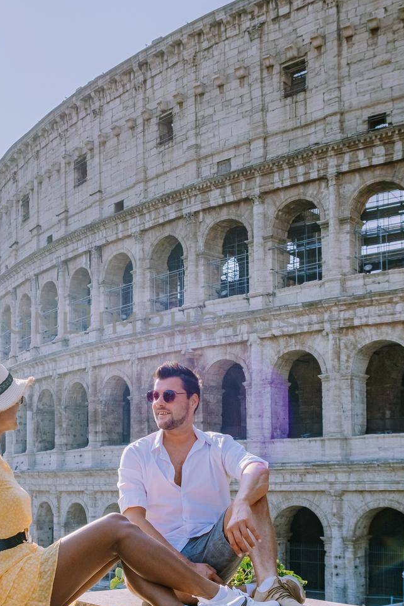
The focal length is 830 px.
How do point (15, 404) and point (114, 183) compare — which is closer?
point (15, 404)

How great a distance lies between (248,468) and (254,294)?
54.6 ft

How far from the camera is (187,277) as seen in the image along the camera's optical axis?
873 inches

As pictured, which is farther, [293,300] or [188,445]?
[293,300]

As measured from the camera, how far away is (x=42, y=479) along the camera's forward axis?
26.3 meters

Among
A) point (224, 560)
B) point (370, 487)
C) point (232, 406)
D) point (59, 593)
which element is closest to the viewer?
point (59, 593)

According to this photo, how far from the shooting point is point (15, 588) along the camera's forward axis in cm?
321

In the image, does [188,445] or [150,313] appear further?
[150,313]

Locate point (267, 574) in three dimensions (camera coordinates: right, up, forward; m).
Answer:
(0.29, -1.19, 3.61)

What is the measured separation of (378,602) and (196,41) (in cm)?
1525

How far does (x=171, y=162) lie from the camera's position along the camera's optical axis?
23421 mm

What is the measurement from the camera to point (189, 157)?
22.8m

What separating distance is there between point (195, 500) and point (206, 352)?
1706 cm

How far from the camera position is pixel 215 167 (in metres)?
22.2

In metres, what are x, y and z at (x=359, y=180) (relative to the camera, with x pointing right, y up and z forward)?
(3.63, 2.83, 19.44)

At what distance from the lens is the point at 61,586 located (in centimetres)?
327

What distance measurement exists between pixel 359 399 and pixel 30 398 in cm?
1330

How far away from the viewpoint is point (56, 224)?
92.3 feet

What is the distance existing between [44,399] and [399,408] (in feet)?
41.1

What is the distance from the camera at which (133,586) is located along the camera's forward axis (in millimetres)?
3405

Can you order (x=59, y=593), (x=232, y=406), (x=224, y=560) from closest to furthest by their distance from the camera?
(x=59, y=593) < (x=224, y=560) < (x=232, y=406)

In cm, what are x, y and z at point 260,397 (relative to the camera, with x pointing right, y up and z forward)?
(139, -226, 1988)

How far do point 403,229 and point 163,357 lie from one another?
6938 mm
